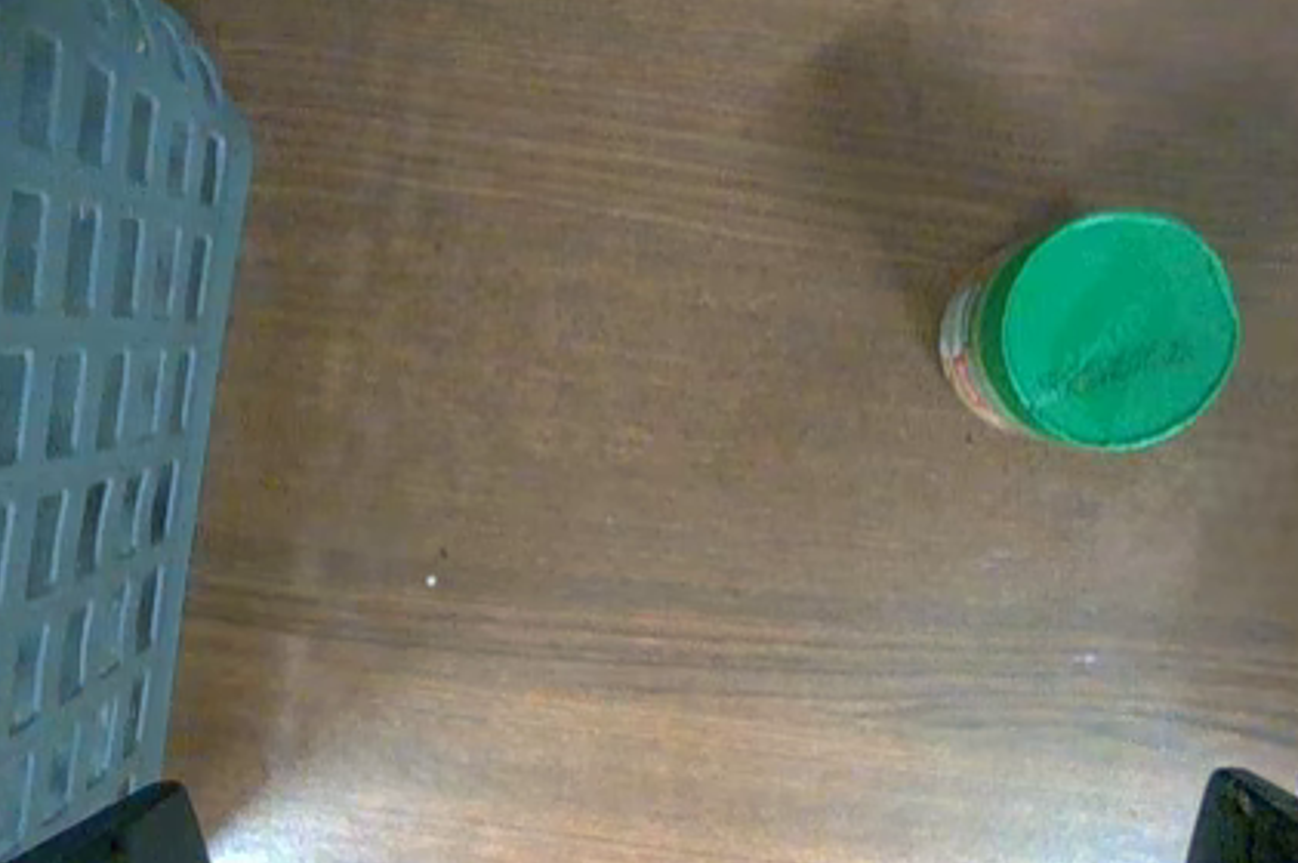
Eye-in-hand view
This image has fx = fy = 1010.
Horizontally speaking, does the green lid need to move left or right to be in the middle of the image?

Left

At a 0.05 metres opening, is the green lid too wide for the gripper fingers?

Yes

